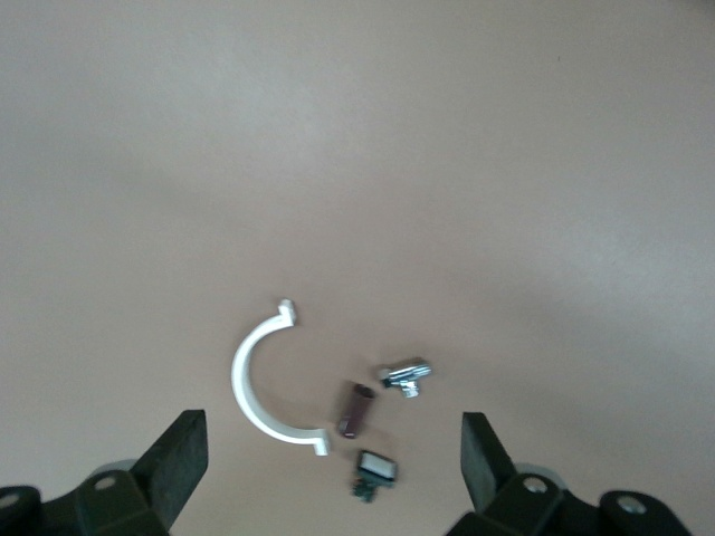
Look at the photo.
Q1. Estimate the distance between the camera and pixel [426, 439].
a) 2.55 metres
b) 1.18 metres
c) 0.55 metres
A1. c

Q2. camera to pixel [384, 251] distance pls
a) 0.75 metres
b) 1.60 metres
c) 1.09 metres
d) 0.51 metres
A2. d

Q3. camera to pixel [335, 276] distance pls
a) 1.29 metres
b) 0.82 metres
c) 0.52 metres
A3. c

Q4. i need the depth for pixel [162, 417]
a) 0.88 metres
b) 0.25 metres
c) 0.38 metres
d) 0.57 metres
A4. d

Q5. Where along the depth axis is pixel [164, 340], counting from the camera?
a) 5.02 metres
b) 2.41 metres
c) 0.55 metres
d) 1.15 metres
A5. c

Q6. Looking at this photo, what's the depth of pixel [9, 246]?
a) 0.98 metres
b) 0.55 metres
A6. b

Q7. Let me know whether pixel [690, 392] is farther from the camera than 0.3 metres.
a) Yes
b) No
A7. a

